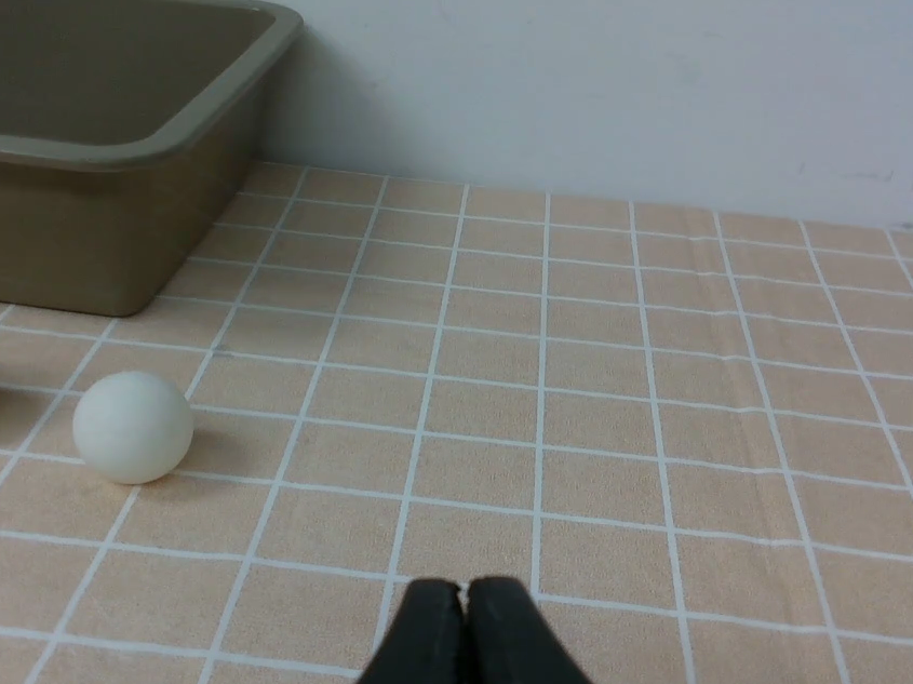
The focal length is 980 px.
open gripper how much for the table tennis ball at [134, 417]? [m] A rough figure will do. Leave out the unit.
0.04
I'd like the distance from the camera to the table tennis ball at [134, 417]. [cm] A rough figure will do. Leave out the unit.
33
